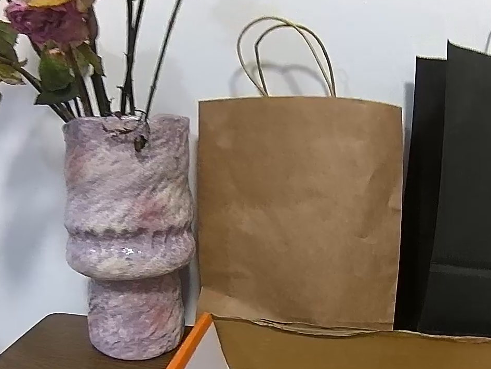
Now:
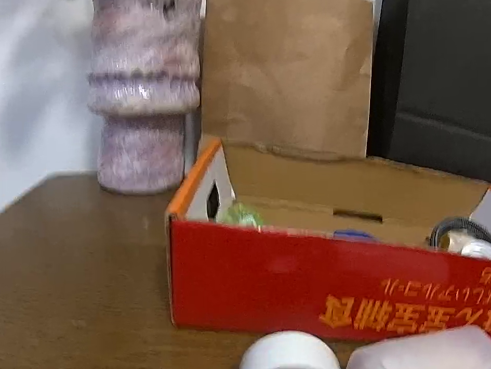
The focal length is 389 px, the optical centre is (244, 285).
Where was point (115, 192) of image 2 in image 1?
[106, 355]
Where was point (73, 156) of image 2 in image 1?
[71, 296]
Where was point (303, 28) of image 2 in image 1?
[314, 155]
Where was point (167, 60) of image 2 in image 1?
[144, 214]
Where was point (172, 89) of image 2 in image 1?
[154, 248]
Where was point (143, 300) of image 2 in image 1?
out of view
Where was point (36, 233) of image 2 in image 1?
out of view
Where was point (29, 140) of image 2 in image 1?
[28, 272]
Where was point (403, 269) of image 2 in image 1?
out of view
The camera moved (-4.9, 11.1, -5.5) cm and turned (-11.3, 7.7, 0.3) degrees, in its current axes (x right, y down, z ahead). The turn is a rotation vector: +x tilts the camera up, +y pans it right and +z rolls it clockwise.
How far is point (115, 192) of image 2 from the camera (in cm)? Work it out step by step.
Match in image 1: (106, 355)
Lens distortion: too large to triangulate
Depth by eye ≈ 43.3 cm
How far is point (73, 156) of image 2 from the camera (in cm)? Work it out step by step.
Match in image 1: (71, 296)
Lens distortion: too large to triangulate
Depth by eye ≈ 51.5 cm
